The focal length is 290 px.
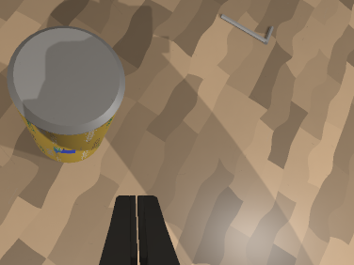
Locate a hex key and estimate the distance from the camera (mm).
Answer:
[248,30], 363 mm

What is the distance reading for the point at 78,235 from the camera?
0.247m

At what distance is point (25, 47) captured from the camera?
0.151 metres

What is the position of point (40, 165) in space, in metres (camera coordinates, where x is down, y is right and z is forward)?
(0.031, -0.126, 0.249)

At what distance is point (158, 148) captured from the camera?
29.4 cm

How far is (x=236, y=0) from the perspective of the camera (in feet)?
1.225

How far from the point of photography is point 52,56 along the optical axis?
0.508 ft

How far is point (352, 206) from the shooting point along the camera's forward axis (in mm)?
360

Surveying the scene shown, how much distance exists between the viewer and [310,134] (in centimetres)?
36.3

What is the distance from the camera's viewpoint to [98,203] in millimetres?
260

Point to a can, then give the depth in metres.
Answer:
[66,90], 0.153 metres

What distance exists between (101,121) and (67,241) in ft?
0.474

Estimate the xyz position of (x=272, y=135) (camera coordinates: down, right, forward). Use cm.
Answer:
(0.5, 10.2, 34.5)
